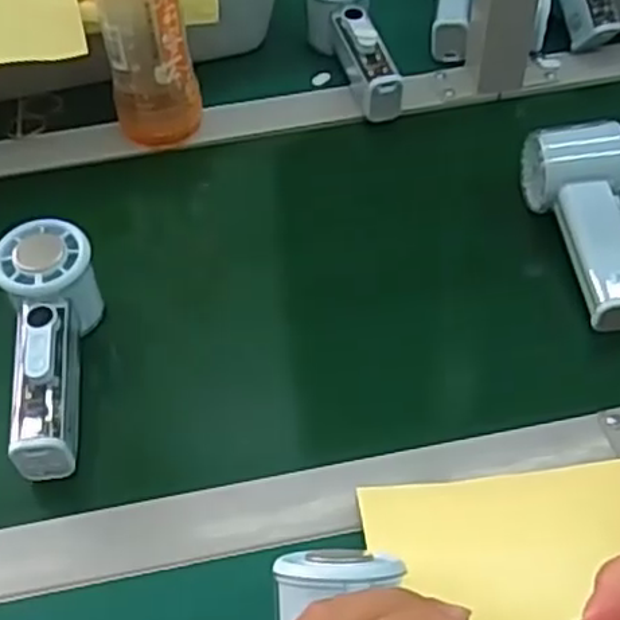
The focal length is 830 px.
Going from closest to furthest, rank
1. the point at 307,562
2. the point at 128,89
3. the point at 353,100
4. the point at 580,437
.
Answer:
the point at 307,562
the point at 580,437
the point at 128,89
the point at 353,100

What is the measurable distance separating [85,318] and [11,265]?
0.054 meters

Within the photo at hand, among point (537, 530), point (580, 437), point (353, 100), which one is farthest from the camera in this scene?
point (353, 100)

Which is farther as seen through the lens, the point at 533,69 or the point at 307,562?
the point at 533,69

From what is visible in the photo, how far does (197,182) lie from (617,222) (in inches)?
13.96

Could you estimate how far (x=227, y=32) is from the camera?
2.274ft

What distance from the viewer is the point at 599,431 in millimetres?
466

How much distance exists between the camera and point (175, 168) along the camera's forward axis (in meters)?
0.718

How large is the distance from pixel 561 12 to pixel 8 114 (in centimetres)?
45.8

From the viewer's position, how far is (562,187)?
1.817 feet

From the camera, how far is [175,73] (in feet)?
1.974

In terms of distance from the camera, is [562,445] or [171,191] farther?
[171,191]

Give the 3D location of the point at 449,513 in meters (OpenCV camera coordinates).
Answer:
(0.072, 0.104, 0.424)

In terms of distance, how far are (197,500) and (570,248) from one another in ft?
0.928

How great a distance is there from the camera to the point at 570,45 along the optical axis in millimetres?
693

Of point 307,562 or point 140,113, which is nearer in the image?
point 307,562

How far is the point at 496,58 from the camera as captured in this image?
2.113 feet

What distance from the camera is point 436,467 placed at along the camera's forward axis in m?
0.465

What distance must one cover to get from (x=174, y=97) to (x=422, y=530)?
1.206 ft

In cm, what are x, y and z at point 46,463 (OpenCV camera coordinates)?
(-14.2, 8.3, 44.0)

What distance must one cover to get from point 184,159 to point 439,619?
1.752ft

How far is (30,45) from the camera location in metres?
0.581

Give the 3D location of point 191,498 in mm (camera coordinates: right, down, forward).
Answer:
(-68, 107, 466)
